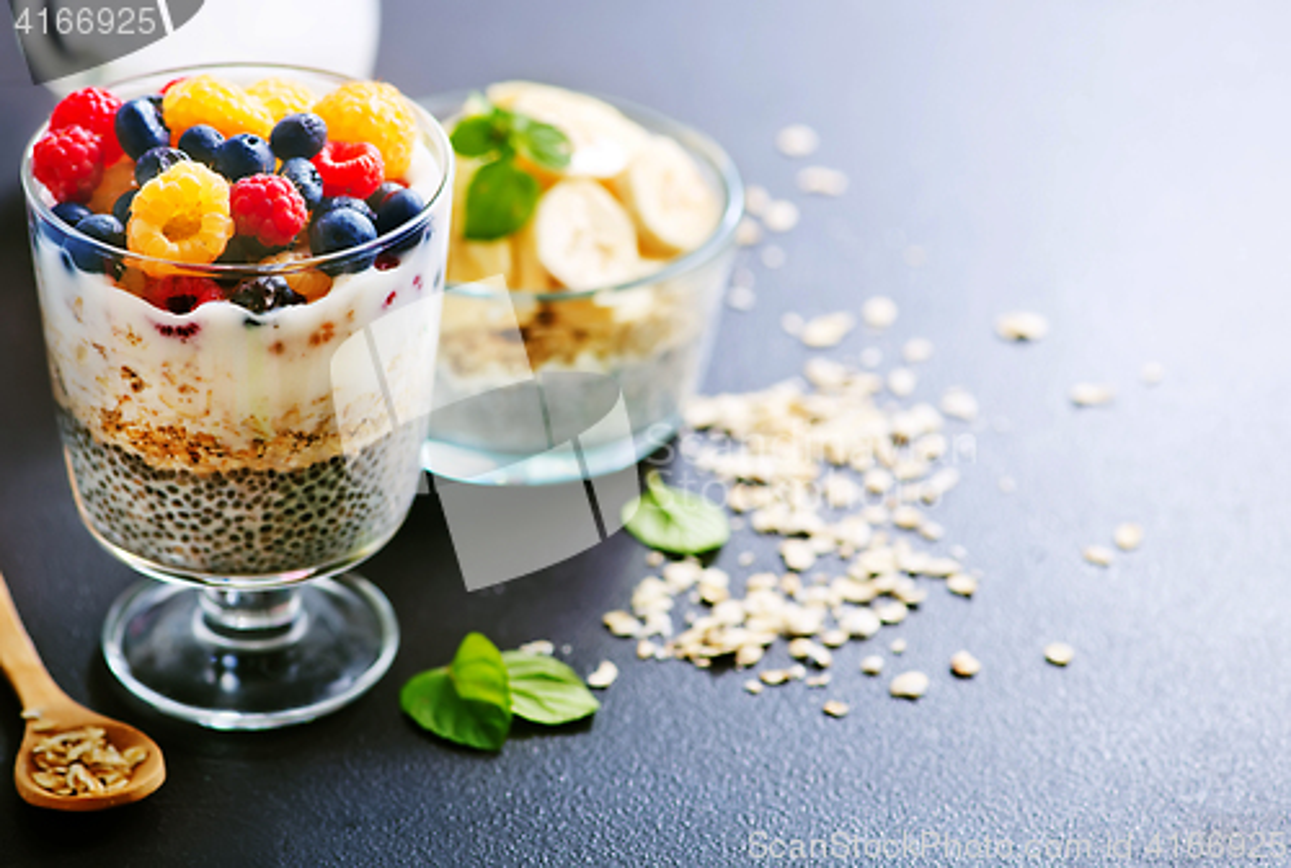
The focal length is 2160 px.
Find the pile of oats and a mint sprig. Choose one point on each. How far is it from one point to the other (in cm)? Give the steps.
Pile of oats: pixel (83, 763), depth ~ 48.9 cm
Mint sprig: pixel (494, 693), depth ~ 51.4 cm
Offset across the image ~ 9.2 cm
Depth offset = 51.4 - 48.9 = 2.5 cm
Distance = sqrt(offset across the image**2 + depth offset**2) = sqrt(9.2**2 + 2.5**2) = 9.5 cm
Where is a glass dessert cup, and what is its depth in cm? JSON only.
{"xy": [246, 453], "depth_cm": 46.0}
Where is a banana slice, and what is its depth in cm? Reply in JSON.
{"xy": [579, 125], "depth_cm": 60.6}
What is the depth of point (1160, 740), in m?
0.53
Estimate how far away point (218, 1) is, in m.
0.62
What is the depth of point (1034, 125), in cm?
77.1
